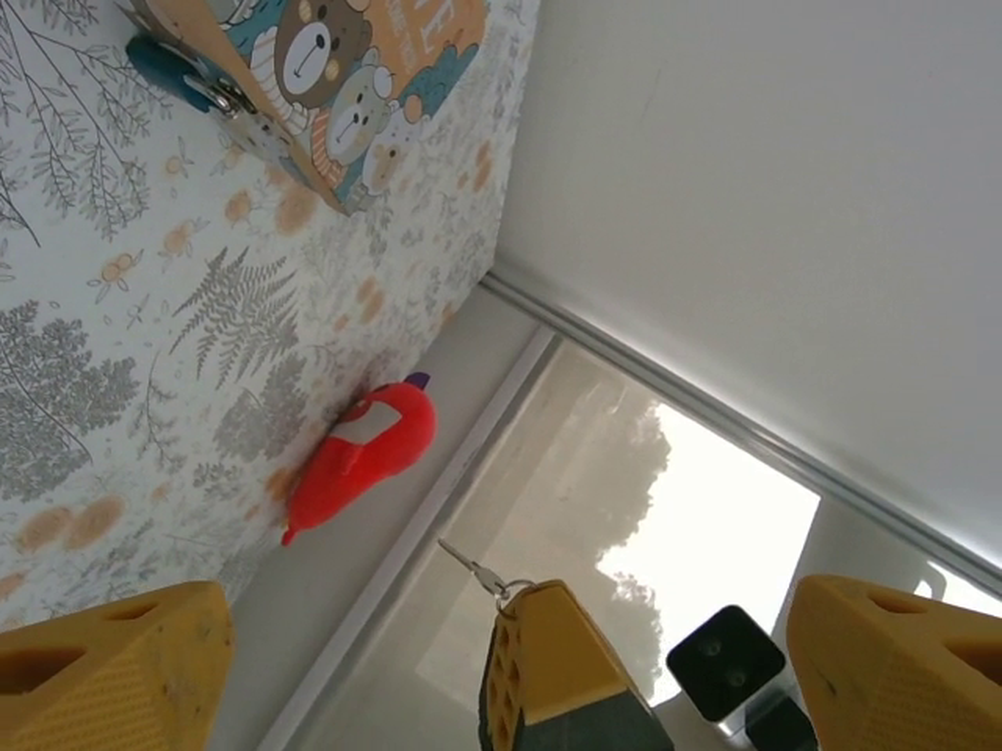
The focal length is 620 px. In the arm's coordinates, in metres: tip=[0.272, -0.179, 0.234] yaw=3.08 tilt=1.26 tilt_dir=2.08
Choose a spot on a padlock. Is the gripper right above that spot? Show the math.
Padlock: at (173, 71)
Where the gripper would land: left of the picture
Offset right in the picture ≈ 0.088 m
Offset up in the picture ≈ -0.105 m
Picture right, in the arm's axes = (cos(yaw), sin(yaw)) = (cos(3.08), sin(3.08)) = (-0.998, 0.062)
Picture up, in the arm's axes = (-sin(yaw), cos(yaw)) = (-0.062, -0.998)
Move = offset right × picture right + offset up × picture up = 0.088 × (-0.998, 0.062) + (-0.105) × (-0.062, -0.998) = (-0.081, 0.110) m
Target = tip + move = (0.272, -0.179) + (-0.081, 0.110) = (0.191, -0.069) m
Distance to move = √((-0.081)² + 0.110²) = 0.137 m
Lined up (within 0.02 m)? 0.137 ≥ 0.02, so no
